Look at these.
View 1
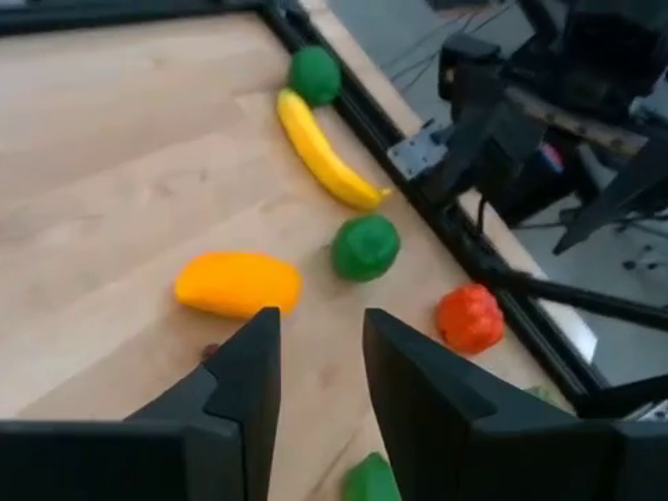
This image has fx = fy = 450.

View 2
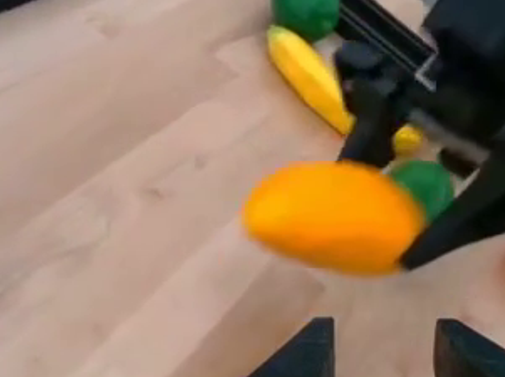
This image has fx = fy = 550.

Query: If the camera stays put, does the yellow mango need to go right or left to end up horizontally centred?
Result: left
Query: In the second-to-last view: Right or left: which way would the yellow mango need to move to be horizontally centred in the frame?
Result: right
